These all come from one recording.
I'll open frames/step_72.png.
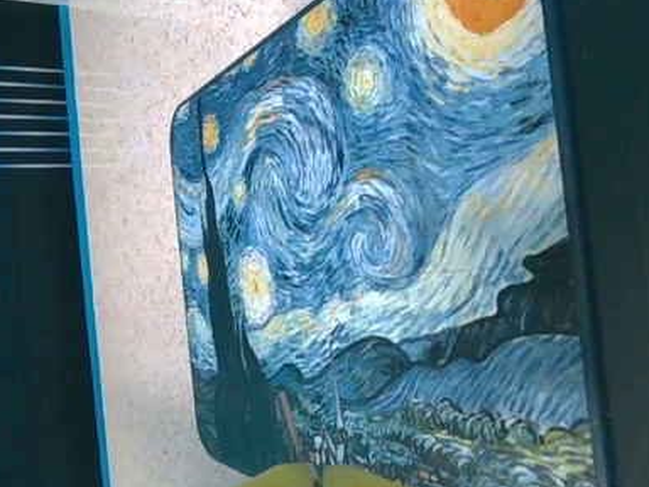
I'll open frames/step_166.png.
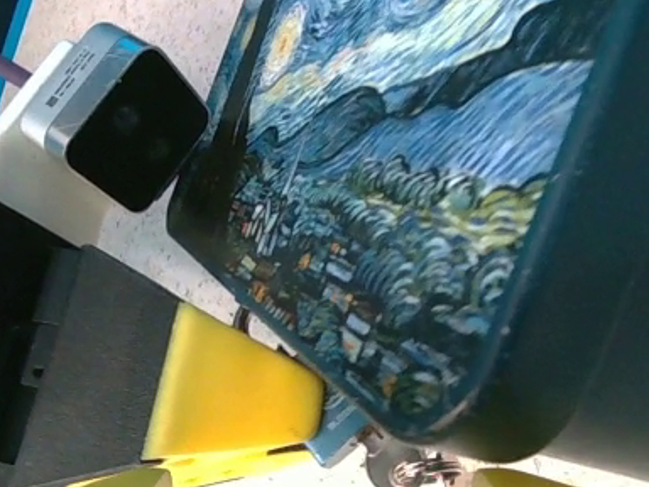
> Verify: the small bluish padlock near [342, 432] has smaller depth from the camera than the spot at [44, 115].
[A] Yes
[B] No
A
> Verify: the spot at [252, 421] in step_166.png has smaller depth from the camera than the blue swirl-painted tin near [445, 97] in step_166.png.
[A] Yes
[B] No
B
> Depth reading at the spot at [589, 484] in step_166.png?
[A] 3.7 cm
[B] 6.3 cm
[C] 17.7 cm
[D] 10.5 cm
C
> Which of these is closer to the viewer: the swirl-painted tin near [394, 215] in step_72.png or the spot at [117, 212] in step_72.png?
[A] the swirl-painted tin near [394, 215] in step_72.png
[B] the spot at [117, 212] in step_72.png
A
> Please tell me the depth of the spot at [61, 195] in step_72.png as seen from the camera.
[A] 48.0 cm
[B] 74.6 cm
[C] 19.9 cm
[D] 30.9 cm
B
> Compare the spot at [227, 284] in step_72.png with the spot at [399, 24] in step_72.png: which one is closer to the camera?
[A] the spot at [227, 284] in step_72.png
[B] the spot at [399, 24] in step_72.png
B
